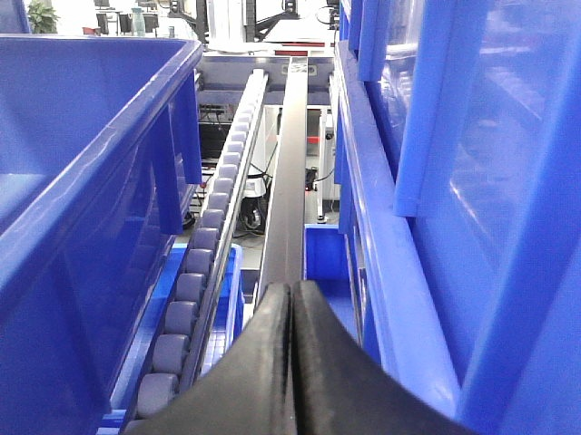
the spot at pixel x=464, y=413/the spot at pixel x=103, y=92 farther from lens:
the spot at pixel x=103, y=92
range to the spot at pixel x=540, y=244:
11.4 cm
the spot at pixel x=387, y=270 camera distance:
16.6 cm
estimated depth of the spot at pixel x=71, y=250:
22.5 cm
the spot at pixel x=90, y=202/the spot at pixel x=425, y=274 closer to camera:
the spot at pixel x=425, y=274
